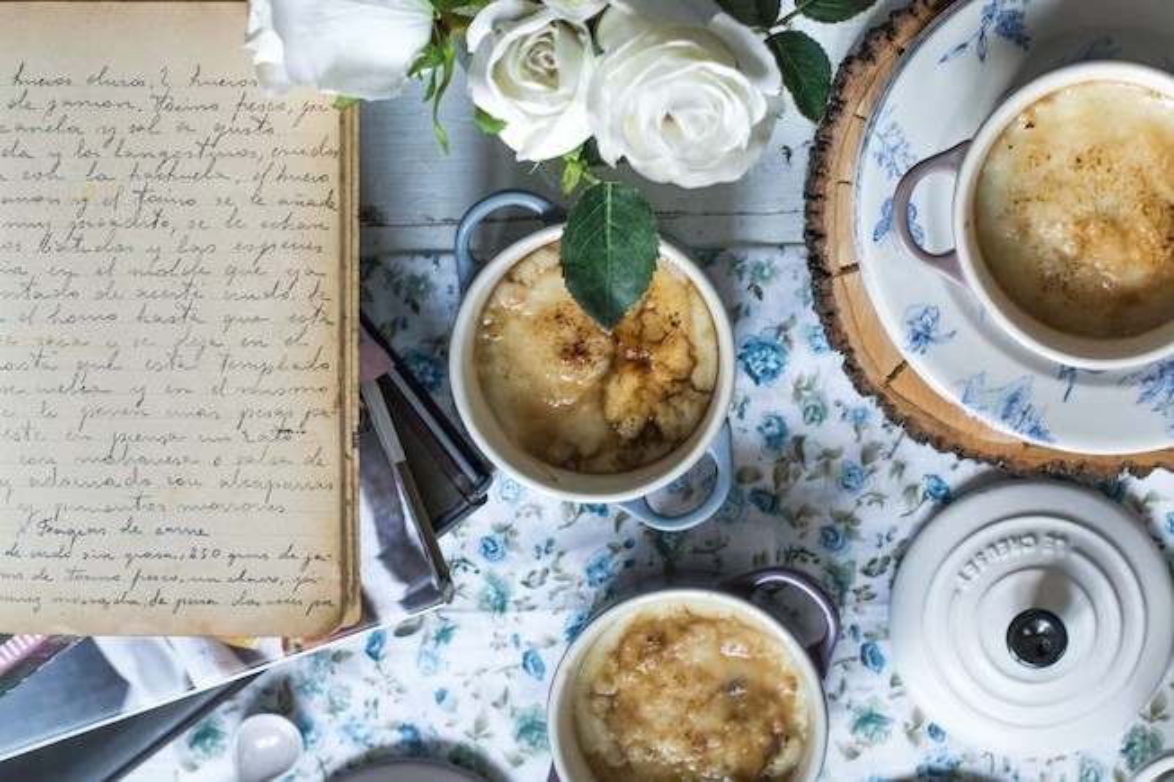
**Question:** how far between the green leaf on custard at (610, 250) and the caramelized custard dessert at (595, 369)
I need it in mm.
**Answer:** approx. 139 millimetres

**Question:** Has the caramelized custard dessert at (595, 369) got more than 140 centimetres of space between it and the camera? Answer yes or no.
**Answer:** no

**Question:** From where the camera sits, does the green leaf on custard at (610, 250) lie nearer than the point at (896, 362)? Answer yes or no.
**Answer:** yes

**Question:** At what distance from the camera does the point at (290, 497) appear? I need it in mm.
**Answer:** approx. 740 millimetres

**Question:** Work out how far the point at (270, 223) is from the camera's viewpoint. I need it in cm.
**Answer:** approx. 73.5 centimetres

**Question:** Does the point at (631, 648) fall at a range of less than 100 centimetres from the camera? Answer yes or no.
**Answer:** yes

